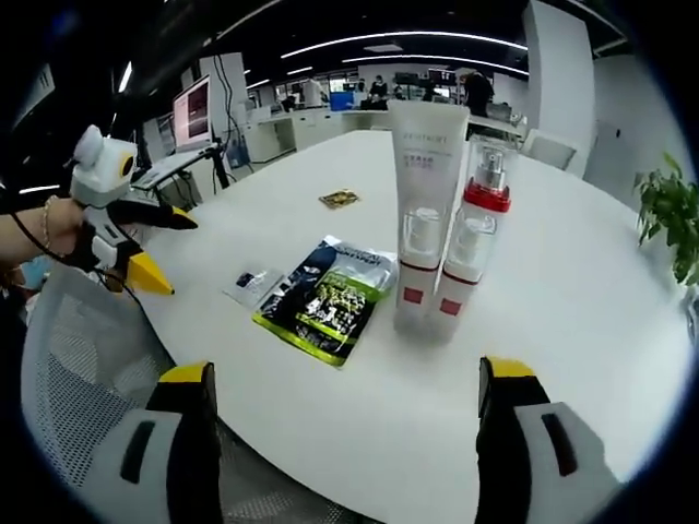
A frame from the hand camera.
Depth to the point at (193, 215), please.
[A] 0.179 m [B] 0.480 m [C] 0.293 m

B

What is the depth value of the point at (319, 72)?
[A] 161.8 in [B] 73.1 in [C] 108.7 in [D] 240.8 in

A

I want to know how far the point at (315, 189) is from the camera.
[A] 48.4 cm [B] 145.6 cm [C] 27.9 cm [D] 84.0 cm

A

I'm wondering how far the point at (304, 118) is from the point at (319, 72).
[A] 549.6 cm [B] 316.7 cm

B

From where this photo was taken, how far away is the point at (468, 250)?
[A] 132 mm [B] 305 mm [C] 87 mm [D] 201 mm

A

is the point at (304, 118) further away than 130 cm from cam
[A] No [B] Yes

B

